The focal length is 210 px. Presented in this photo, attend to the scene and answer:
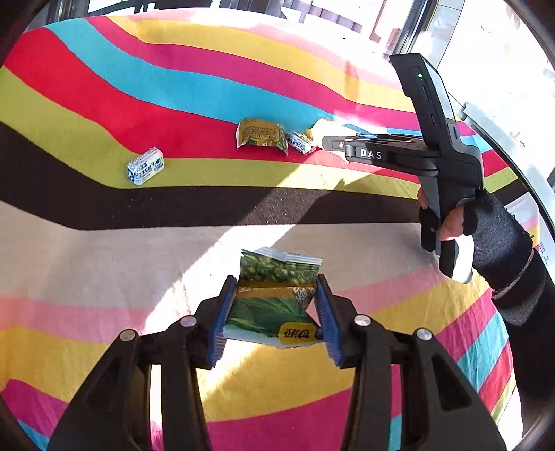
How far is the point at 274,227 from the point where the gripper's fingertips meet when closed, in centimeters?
5.1

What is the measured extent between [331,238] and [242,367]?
0.12m

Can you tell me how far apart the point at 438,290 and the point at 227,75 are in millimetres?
356

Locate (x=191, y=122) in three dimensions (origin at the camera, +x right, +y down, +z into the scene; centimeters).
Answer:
(-9.7, -12.0, 20.9)

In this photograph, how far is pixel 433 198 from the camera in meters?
0.15

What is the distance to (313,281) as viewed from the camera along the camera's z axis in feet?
0.35

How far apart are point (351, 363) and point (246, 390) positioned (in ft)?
0.22

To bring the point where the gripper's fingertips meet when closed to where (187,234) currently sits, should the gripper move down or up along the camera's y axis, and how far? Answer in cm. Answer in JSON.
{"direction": "up", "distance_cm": 3.0}

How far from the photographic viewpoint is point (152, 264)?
0.402ft

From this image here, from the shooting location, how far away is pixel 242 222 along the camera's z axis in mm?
163

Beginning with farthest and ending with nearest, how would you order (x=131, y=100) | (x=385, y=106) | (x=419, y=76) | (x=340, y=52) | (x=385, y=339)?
(x=385, y=106) > (x=340, y=52) > (x=131, y=100) > (x=419, y=76) > (x=385, y=339)

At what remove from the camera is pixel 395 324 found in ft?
0.45

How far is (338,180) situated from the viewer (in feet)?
0.76

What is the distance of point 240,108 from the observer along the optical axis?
240 mm

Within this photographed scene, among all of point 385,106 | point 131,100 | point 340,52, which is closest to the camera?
point 131,100

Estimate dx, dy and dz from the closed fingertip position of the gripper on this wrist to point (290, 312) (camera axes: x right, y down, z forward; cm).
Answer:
(0.7, 0.4, -3.8)

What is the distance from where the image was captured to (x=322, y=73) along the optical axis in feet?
0.88

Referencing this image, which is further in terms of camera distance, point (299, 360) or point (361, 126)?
point (361, 126)

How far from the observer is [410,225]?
0.22 metres

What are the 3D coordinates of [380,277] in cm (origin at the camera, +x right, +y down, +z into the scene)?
(8.8, 4.2, 16.3)

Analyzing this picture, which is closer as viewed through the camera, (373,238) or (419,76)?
(419,76)

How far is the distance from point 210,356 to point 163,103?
0.25 meters

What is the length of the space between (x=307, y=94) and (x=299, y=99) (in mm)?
18

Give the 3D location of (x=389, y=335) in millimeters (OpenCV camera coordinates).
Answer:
(45, 43, 69)

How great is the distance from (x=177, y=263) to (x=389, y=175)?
0.31 meters

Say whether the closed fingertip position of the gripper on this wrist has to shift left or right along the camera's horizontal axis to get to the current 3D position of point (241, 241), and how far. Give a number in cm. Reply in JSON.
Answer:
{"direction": "left", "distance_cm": 2.5}

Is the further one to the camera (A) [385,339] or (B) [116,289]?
(B) [116,289]
